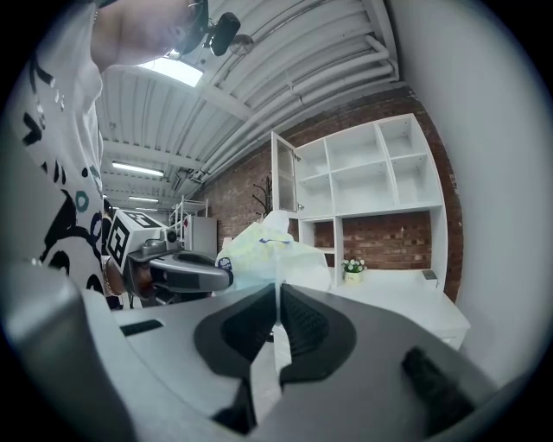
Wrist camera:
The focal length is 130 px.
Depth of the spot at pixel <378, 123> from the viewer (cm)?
Roughly 66.2 centimetres from the viewpoint.
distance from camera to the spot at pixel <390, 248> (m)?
Approximately 0.840 metres.
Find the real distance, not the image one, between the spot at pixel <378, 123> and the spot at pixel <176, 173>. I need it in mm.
About 4340 millimetres apart.
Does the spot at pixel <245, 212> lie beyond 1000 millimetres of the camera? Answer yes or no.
yes
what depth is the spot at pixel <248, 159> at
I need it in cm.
About 215.0 centimetres from the camera.
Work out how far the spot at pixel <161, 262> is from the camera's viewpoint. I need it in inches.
Depth: 4.8 inches.
